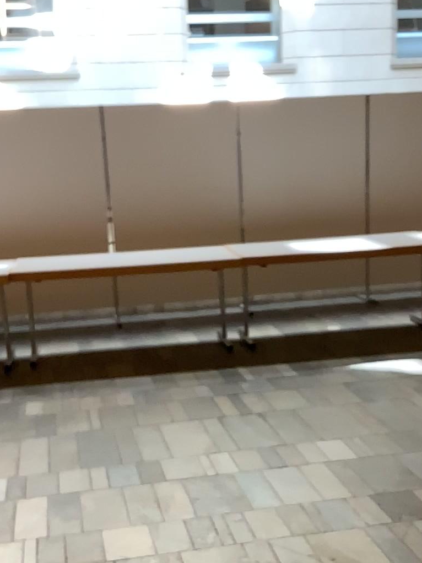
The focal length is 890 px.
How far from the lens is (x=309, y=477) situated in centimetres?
411

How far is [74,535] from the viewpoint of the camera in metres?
3.61

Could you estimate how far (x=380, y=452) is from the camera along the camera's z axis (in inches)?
172

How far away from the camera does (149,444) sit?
4.69m

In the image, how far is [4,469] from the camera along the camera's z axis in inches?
174
